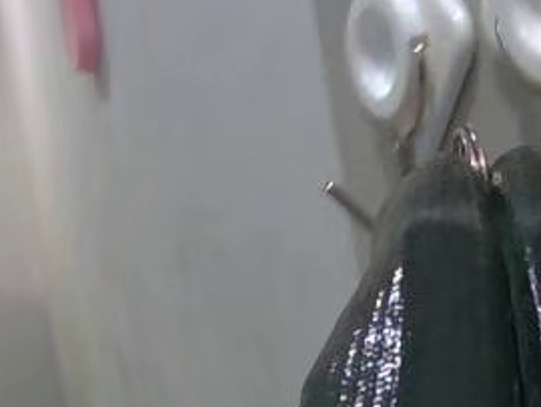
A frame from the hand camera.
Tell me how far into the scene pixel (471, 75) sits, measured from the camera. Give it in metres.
Roughly 0.150m from the viewpoint.
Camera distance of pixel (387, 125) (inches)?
Depth: 7.1in.
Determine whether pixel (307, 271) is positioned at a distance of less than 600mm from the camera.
Yes.
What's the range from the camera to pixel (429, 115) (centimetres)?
Somewhere near 16.4cm.
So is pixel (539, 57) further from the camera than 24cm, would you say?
No.
